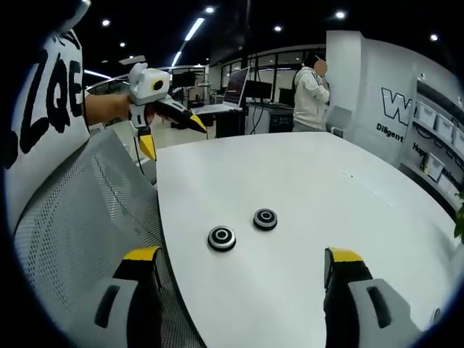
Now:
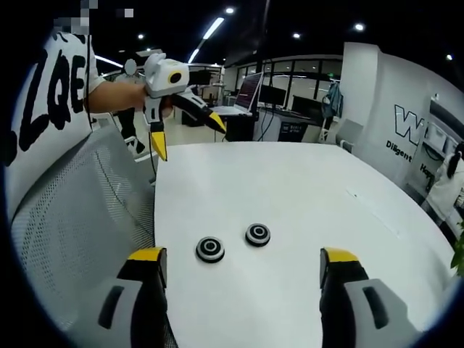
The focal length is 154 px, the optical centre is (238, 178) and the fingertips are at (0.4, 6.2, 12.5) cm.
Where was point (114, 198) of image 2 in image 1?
[117, 202]
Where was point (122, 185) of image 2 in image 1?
[123, 189]
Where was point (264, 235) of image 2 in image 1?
[272, 218]
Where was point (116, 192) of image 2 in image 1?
[118, 196]
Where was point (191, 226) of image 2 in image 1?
[199, 219]
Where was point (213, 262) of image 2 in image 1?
[225, 250]
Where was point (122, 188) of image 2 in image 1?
[124, 192]
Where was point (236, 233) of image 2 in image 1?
[244, 220]
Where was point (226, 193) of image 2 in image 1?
[227, 185]
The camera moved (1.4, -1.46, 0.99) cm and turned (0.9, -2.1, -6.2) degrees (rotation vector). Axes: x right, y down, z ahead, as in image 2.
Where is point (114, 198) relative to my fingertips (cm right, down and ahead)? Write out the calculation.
In image 1: (117, 202)
Lens distortion: too large to triangulate
Depth ≈ 19.9 cm
Right of the camera ≈ -21.1 cm
Down from the camera ≈ 3.4 cm
From the fingertips = (right, down, depth) - fingertips = (-21.1, 3.4, 19.9) - (0.4, 6.2, 12.5) = (-21.5, -2.8, 7.4) cm
Is that point where the fingertips would close? no
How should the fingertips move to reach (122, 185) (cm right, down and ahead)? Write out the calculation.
In image 1: (123, 189)
Lens distortion: too large to triangulate
Depth ≈ 23.2 cm
Right of the camera ≈ -22.2 cm
Down from the camera ≈ 1.4 cm
From the fingertips = (right, down, depth) - fingertips = (-22.2, 1.4, 23.2) - (0.4, 6.2, 12.5) = (-22.6, -4.8, 10.7) cm
Is that point where the fingertips would close? no
